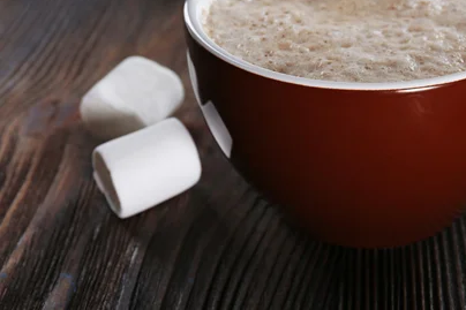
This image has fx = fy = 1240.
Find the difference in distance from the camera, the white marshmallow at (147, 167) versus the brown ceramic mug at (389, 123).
I'd say 5.4 cm.
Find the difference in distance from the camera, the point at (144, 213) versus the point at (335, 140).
I'd say 5.4 cm.
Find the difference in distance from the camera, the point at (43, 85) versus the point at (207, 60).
I'd say 11.3 cm.
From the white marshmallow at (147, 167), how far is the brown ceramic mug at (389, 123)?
My estimate is 8.8 cm.
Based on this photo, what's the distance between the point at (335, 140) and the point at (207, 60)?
Close to 4.0 cm.
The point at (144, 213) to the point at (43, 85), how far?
Around 9.3 cm, point to point.
